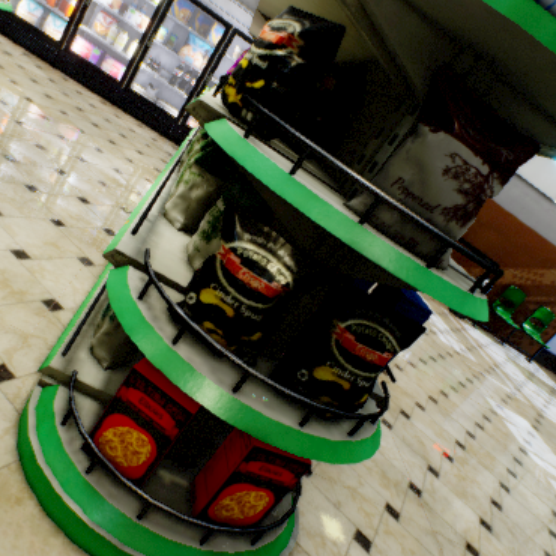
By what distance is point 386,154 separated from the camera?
149cm

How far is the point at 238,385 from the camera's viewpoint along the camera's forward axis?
1.38m

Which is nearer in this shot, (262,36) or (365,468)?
(262,36)

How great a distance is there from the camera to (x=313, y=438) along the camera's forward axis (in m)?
1.47

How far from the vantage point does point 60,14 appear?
701cm

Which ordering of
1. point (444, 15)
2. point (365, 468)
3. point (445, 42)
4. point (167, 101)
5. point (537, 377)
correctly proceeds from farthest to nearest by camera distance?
1. point (537, 377)
2. point (167, 101)
3. point (365, 468)
4. point (445, 42)
5. point (444, 15)

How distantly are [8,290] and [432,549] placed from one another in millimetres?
2664

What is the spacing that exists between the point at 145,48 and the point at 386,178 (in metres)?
7.14

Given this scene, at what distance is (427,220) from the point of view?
1334 mm

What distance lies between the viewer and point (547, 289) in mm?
10613

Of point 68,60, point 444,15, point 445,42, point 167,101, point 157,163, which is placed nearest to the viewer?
point 444,15

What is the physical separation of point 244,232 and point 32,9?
786cm

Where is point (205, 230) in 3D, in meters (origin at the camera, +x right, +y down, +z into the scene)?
(-0.30, -0.19, 1.90)

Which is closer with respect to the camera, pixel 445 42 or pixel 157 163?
pixel 445 42

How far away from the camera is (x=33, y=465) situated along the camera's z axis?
5.16 feet

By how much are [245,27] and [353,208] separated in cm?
695

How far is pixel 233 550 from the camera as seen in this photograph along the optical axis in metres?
1.69

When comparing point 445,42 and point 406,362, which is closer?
point 445,42

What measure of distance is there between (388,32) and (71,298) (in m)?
2.07

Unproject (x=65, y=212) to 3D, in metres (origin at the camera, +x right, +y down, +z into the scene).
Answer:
(-1.57, -0.48, 3.42)

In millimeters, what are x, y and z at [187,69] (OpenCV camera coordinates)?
(-1564, -3519, 8044)

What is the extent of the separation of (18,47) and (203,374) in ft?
25.3

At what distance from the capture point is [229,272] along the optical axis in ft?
4.64
